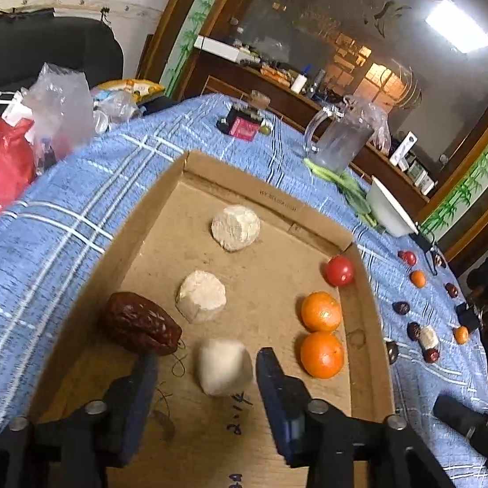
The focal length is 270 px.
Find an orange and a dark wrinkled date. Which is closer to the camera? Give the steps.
Orange: pixel (320, 351), depth ≈ 16.6 cm
Dark wrinkled date: pixel (133, 321), depth ≈ 12.9 cm
Depths: 12.9 < 16.6
Closer: dark wrinkled date
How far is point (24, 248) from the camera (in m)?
0.142
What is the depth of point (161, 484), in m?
0.105
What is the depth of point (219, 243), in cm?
22.0
